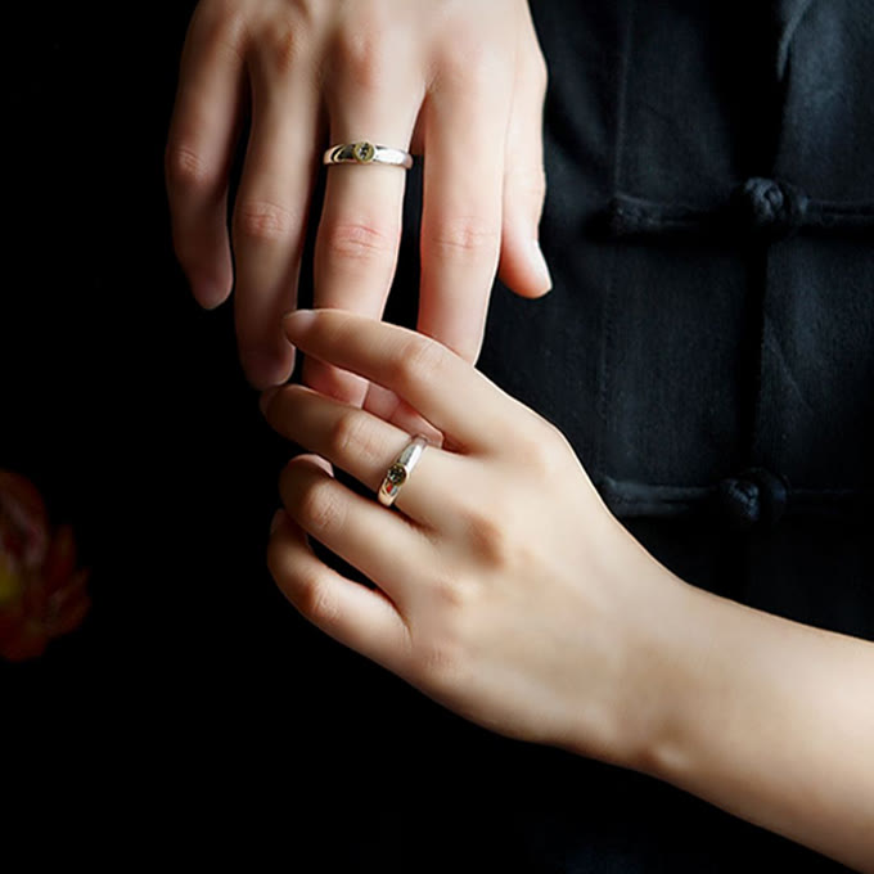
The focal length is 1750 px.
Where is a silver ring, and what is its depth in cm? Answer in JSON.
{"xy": [368, 154], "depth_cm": 39.9}
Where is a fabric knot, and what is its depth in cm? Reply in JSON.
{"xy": [753, 498], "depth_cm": 41.5}
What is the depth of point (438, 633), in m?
0.383
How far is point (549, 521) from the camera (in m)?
0.386
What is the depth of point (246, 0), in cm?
41.9
